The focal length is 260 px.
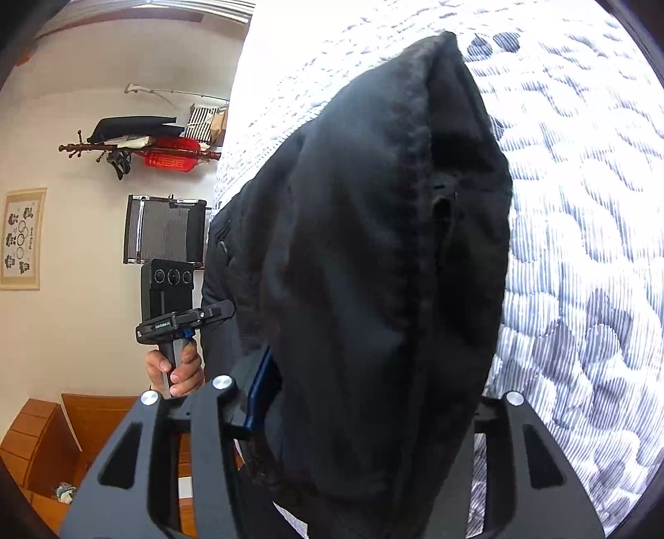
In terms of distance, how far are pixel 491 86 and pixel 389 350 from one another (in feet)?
0.459

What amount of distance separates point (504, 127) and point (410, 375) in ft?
0.389

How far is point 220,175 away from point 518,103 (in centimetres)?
67.3

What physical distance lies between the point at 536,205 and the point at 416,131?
0.215ft

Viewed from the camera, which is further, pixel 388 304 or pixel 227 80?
pixel 227 80

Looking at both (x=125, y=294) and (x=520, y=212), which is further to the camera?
(x=125, y=294)

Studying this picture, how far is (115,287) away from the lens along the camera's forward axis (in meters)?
1.456

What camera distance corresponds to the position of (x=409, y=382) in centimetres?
6.4

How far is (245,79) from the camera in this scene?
1.780 feet

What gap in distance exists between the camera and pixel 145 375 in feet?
5.172

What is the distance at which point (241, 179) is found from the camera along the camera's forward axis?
425 millimetres

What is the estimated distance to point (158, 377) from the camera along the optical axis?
26.7 cm

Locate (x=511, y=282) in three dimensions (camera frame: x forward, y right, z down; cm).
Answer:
(8.8, 7.5, 0.5)

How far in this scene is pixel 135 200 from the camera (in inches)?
45.91

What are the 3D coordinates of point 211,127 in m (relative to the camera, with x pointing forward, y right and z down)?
(1.782, -1.074, -1.267)

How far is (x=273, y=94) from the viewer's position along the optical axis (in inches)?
13.82

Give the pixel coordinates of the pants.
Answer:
(374,249)

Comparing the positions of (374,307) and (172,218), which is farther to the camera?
(172,218)
